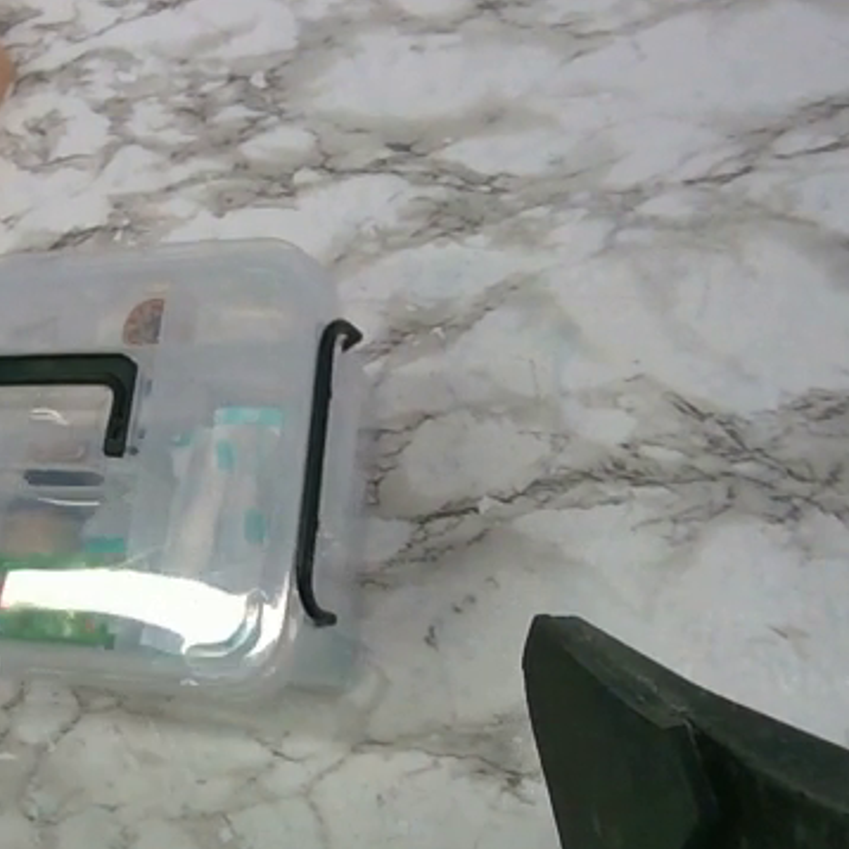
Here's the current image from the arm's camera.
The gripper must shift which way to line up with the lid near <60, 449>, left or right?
Left
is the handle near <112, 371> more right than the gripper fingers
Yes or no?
No
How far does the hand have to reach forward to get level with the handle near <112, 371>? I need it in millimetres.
~184 millimetres
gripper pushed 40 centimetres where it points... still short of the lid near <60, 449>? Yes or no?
No
